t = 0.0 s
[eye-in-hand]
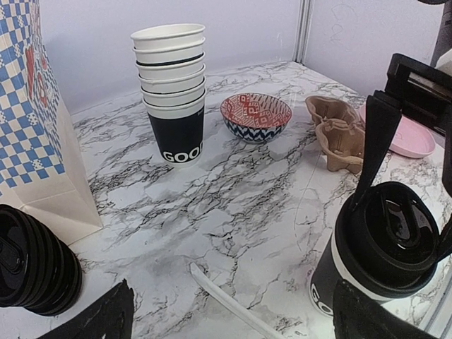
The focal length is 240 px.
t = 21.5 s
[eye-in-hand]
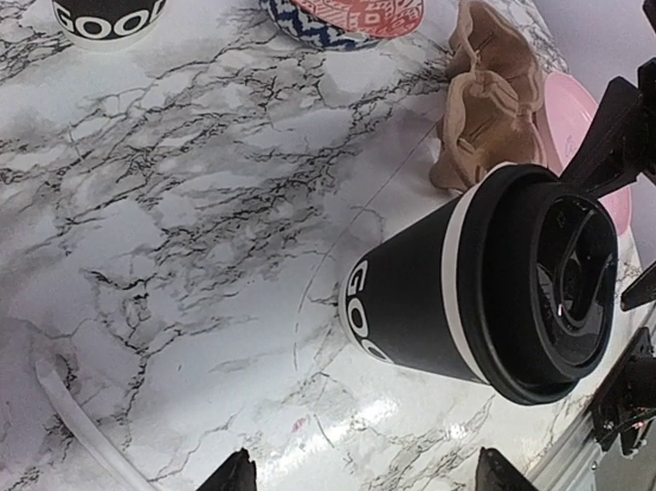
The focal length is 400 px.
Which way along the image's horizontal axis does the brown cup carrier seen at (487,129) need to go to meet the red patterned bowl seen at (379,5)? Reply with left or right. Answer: Left
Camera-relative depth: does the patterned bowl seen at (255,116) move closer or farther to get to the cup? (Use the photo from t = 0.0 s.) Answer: Closer
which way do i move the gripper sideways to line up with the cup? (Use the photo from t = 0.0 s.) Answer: Left
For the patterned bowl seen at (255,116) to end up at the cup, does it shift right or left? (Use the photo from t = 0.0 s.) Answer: Left
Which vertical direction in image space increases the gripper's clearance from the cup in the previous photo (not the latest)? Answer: Down
